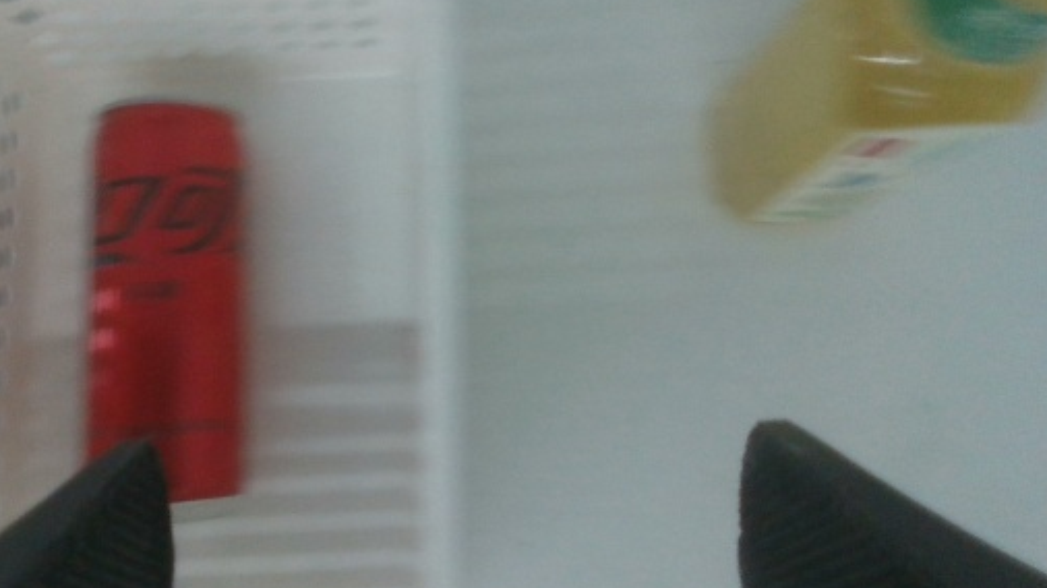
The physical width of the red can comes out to 5 centimetres.
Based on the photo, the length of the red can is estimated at 12 centimetres.
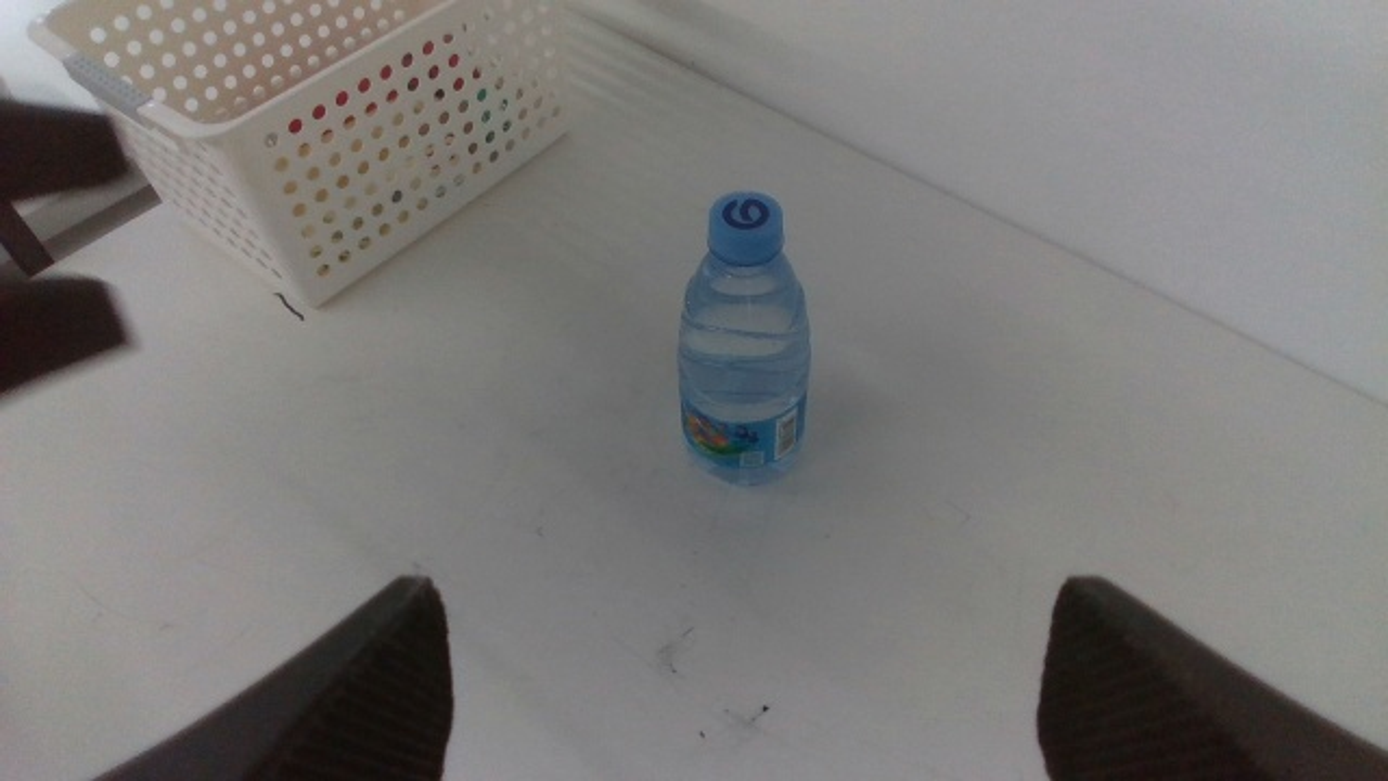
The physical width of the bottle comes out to 6 centimetres.
